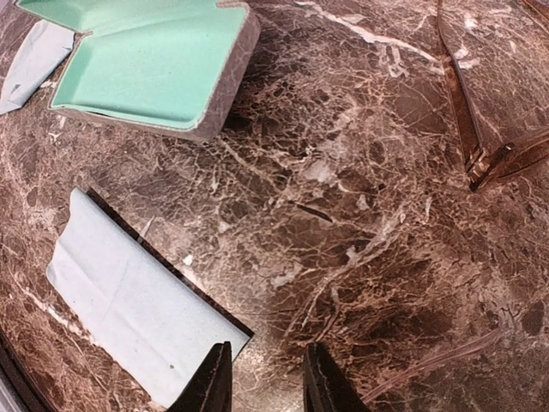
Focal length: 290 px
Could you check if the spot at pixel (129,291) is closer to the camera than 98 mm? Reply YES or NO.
NO
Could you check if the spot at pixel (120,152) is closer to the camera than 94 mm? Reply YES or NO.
NO
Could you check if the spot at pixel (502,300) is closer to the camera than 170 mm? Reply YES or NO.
YES
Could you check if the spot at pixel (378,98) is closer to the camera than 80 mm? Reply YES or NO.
NO
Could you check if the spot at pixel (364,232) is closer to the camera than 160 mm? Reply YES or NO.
YES
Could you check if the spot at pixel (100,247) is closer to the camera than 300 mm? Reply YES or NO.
YES
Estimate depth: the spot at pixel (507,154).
78 mm
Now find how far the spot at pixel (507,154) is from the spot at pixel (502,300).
72 mm
